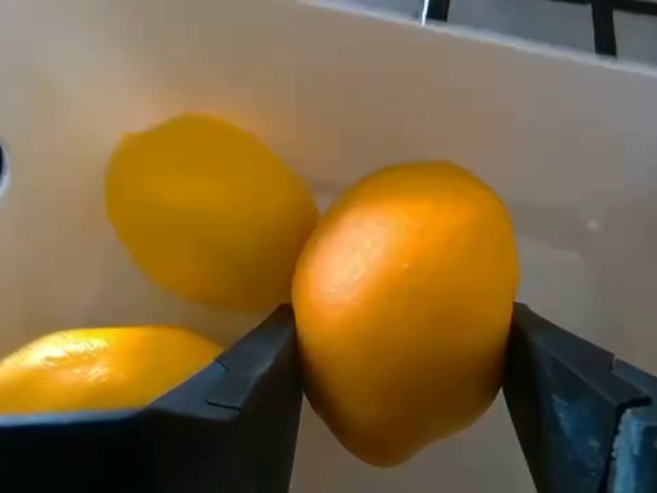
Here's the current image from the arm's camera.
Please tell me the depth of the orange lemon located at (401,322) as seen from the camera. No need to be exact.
8 cm.

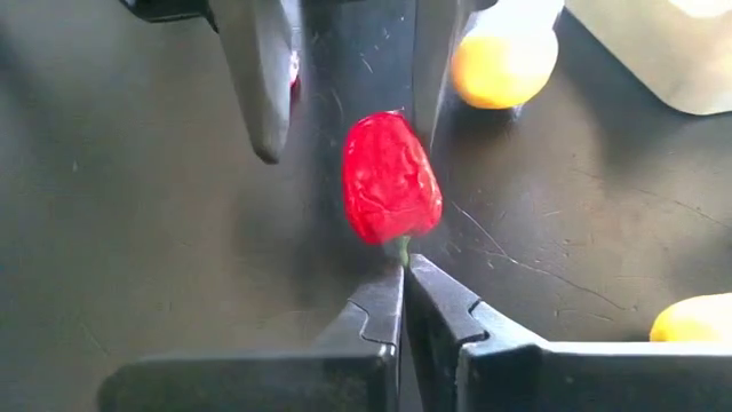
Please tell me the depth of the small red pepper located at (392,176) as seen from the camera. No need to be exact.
10 cm.

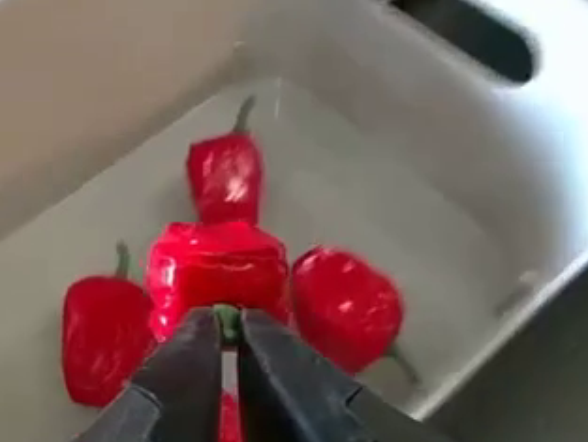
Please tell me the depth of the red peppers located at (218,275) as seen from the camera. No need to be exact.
13 cm.

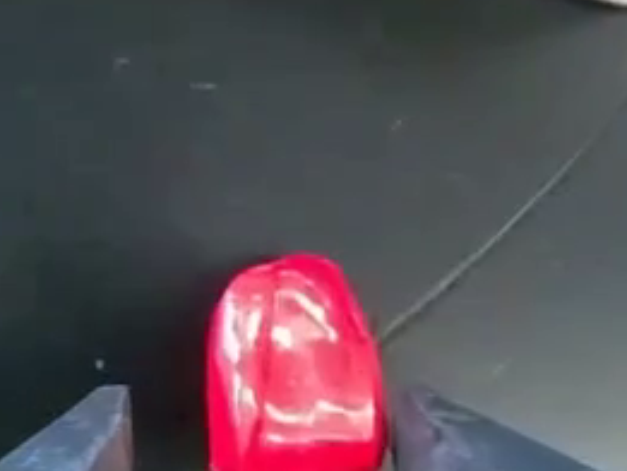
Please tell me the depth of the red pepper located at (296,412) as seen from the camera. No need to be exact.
11 cm.

